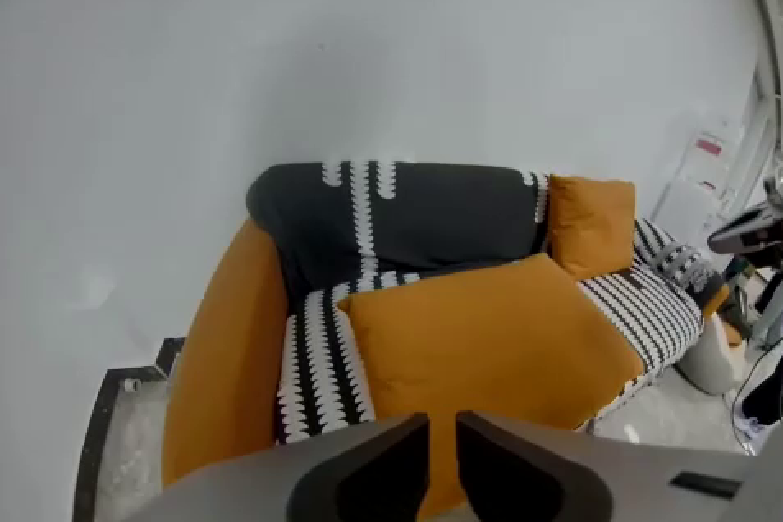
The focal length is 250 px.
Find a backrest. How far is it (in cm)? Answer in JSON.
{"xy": [342, 220], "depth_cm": 56.2}
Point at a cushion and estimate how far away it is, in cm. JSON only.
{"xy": [590, 215], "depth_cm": 65.7}
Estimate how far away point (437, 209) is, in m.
0.647
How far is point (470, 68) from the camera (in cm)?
49.3
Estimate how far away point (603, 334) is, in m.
0.410
